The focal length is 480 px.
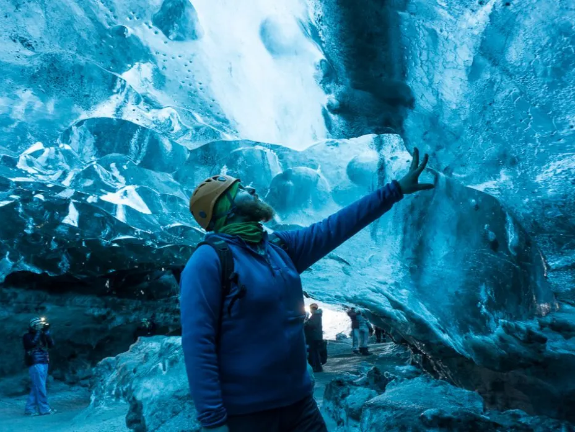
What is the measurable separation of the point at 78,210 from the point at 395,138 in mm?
4296

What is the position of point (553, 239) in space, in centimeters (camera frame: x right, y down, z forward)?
(189, 17, 340)

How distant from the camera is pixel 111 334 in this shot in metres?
12.1

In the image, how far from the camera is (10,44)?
325 centimetres

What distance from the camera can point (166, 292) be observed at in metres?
12.1

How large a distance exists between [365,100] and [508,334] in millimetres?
2275

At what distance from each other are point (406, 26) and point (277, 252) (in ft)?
5.78

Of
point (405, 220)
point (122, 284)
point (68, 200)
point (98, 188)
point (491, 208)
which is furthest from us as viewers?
point (122, 284)

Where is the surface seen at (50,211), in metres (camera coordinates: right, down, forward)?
(-3.15, -0.06, 6.36)

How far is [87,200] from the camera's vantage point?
579cm

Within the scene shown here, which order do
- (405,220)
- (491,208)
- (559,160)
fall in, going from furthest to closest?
(405,220), (491,208), (559,160)

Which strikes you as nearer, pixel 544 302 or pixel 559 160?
pixel 559 160

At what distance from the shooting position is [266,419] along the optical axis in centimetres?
151

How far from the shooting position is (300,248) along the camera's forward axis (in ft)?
6.31

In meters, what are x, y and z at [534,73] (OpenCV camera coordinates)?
(1.37, -0.79, 2.66)

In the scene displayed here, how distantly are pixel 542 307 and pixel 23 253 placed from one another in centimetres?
790

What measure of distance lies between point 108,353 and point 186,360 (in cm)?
1188

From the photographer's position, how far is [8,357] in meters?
10.6

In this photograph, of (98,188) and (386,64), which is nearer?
(386,64)

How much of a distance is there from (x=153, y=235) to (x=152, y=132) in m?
2.67

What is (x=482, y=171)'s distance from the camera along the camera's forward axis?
3293 mm

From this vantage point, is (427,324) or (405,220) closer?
(405,220)

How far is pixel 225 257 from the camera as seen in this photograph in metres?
1.57
